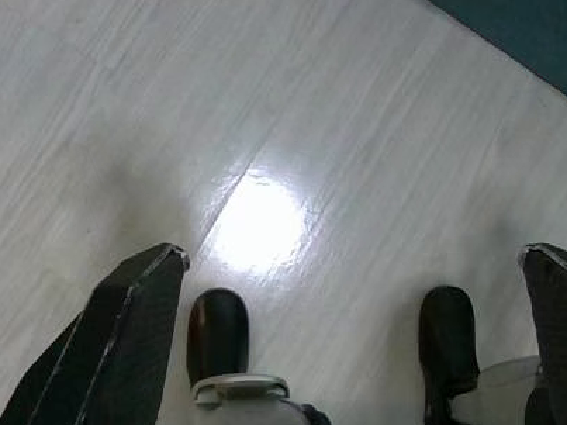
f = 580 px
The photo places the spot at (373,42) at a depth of 0.661 m.
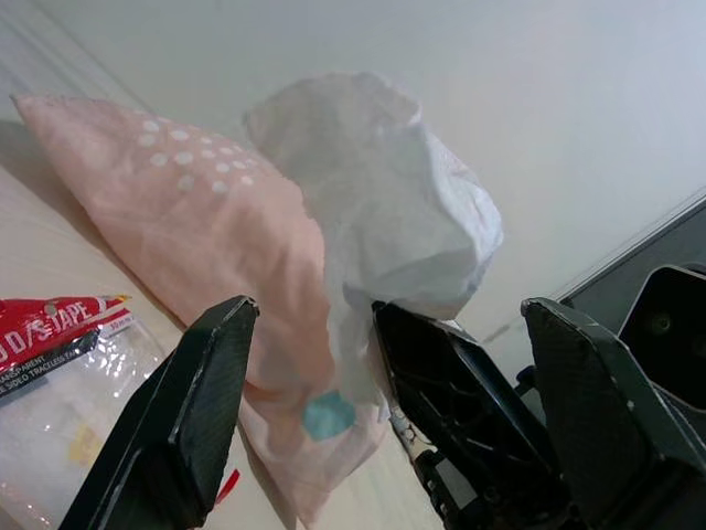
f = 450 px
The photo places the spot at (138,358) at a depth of 0.330 m.
